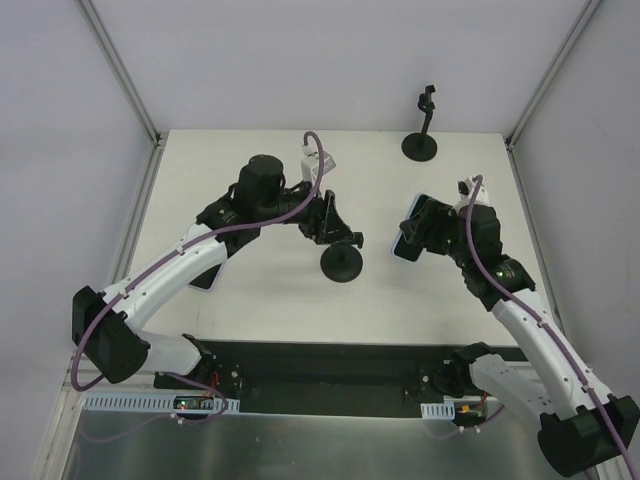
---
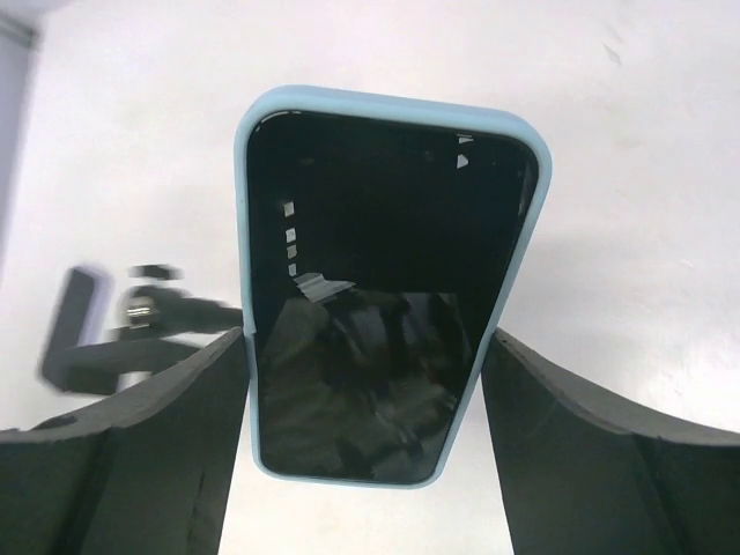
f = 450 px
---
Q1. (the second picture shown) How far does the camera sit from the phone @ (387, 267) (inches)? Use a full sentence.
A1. Looking through the camera, the phone @ (387, 267) is about 4.8 in away.

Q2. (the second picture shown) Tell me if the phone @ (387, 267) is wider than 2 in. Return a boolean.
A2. True

